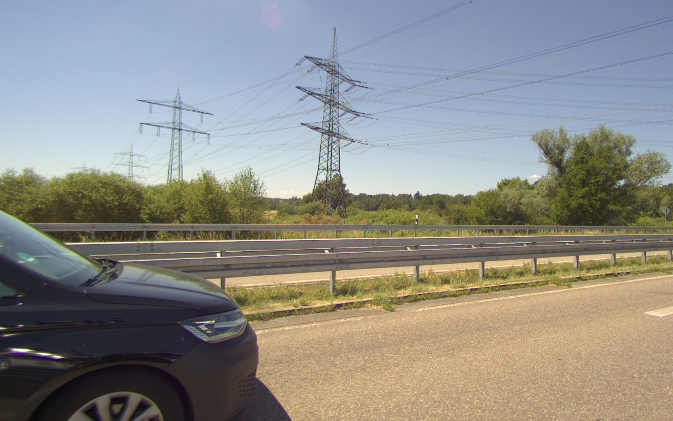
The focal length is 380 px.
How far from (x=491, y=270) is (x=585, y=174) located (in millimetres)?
50355

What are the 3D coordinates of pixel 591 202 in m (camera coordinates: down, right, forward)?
(-1.02, 33.40, 48.01)

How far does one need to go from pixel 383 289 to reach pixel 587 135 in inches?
2403

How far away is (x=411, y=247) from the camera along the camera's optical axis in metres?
8.15

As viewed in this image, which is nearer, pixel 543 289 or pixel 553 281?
pixel 543 289

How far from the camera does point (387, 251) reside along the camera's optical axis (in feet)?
24.0

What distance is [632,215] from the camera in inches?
2105

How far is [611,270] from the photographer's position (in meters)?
9.96

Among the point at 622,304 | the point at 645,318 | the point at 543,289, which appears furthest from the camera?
the point at 543,289

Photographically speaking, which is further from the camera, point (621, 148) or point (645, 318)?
point (621, 148)

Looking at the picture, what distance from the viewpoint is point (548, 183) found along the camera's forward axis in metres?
55.2

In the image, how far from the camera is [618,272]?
1003cm

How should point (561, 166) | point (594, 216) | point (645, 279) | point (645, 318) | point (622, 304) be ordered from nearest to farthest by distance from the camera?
point (645, 318)
point (622, 304)
point (645, 279)
point (594, 216)
point (561, 166)

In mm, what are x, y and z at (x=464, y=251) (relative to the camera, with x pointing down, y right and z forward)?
(888, 2922, 8417)

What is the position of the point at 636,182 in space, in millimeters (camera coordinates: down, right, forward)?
(-3678, 42116, 51382)

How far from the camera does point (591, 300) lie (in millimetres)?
6744

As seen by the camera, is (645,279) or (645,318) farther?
(645,279)

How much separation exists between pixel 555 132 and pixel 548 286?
5895 cm

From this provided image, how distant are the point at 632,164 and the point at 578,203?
10284mm

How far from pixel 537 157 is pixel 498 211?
46.8ft

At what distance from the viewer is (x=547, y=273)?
901 centimetres

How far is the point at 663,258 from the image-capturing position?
12.7 m

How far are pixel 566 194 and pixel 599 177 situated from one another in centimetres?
677
